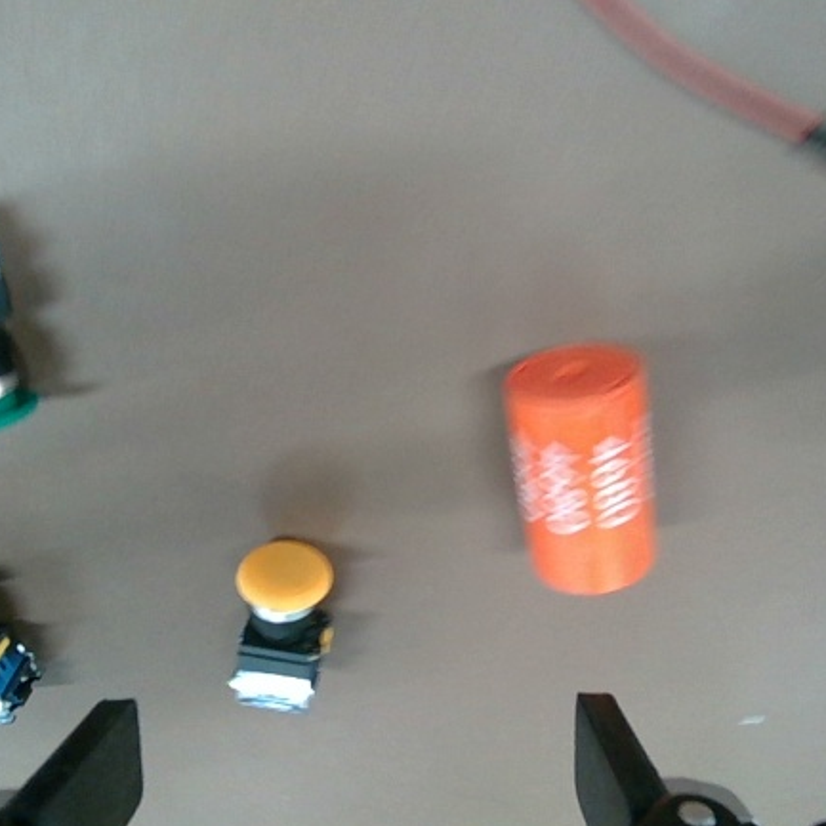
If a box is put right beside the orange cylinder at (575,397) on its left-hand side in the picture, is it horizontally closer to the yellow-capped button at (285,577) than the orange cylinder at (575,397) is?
yes

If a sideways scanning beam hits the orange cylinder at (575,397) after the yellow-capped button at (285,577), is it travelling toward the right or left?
right

